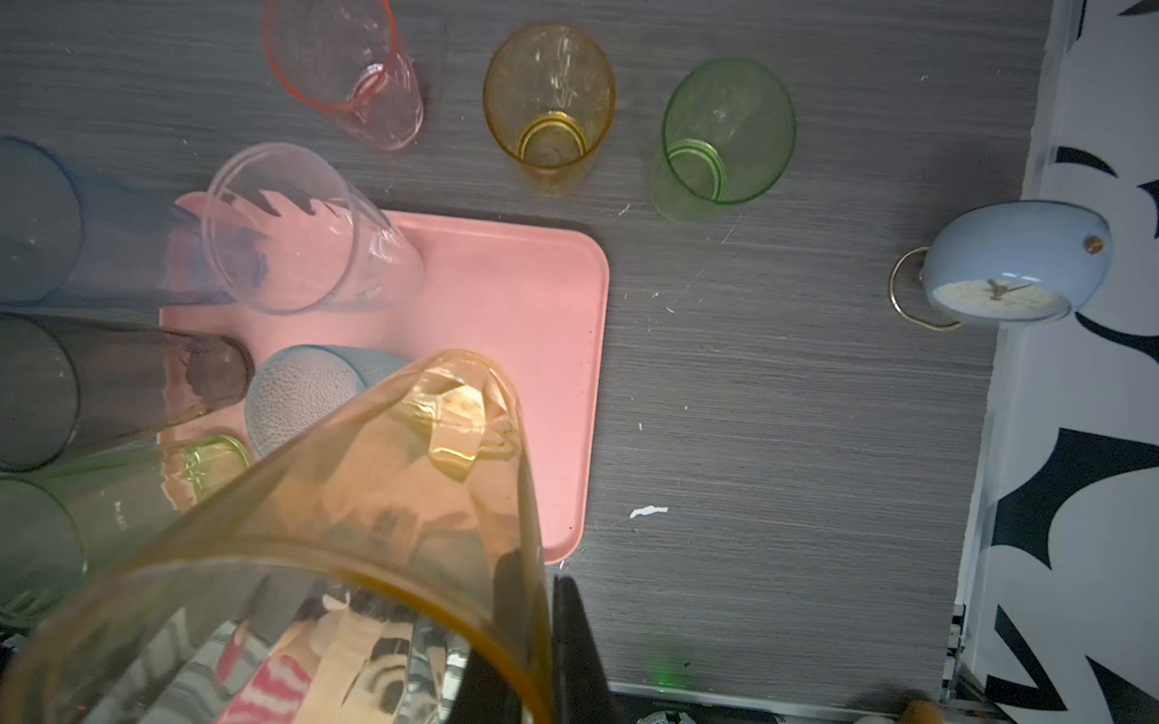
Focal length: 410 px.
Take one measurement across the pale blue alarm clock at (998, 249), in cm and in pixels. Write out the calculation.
Physical span ~ 8.3 cm
Edges: (995, 204), (1005, 322)
Span in pixels = sqrt((1005 - 995)**2 + (322 - 204)**2) = 118 px
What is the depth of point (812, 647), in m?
0.366
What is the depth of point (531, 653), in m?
0.067
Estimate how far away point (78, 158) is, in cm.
35.5
